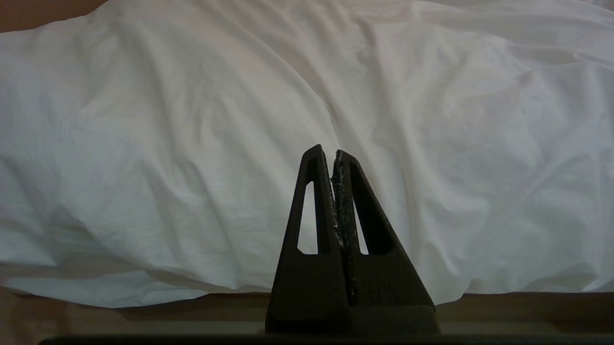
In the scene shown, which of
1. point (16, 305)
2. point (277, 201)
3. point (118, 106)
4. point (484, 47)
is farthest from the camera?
point (16, 305)

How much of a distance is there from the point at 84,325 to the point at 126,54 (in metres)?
0.712

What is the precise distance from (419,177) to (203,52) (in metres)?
0.347

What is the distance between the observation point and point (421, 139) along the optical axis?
0.365 m

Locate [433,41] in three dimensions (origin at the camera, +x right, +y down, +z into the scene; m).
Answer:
(0.185, -0.196, 0.457)

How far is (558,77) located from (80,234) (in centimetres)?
63.4

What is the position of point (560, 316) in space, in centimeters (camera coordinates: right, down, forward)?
(62.9, 35.4, 77.1)

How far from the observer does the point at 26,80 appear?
425 mm

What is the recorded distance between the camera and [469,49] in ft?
1.467

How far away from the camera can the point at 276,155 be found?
355 millimetres

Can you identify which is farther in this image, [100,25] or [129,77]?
[100,25]

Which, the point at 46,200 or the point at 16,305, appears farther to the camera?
the point at 16,305

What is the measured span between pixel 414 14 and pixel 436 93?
14.41 inches

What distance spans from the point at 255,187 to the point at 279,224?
0.162ft

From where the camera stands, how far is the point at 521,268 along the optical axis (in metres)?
0.358

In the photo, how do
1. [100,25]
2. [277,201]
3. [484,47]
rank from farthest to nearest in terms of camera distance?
1. [100,25]
2. [484,47]
3. [277,201]

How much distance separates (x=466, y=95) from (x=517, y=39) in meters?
0.253

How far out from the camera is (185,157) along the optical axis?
1.197ft

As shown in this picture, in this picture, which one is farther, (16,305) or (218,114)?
(16,305)

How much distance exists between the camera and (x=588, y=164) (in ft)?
1.081

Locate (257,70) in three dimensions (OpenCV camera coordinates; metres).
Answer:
(-0.072, -0.146, 0.438)

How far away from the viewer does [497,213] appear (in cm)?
33.6

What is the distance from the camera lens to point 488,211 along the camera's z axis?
0.338 meters
